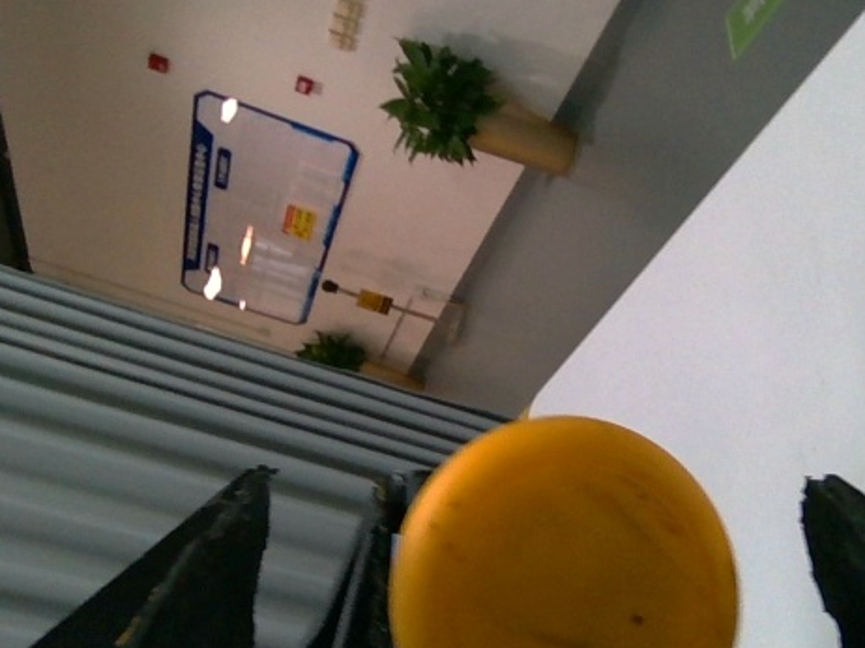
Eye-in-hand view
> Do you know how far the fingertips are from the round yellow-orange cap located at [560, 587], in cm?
2.3 cm
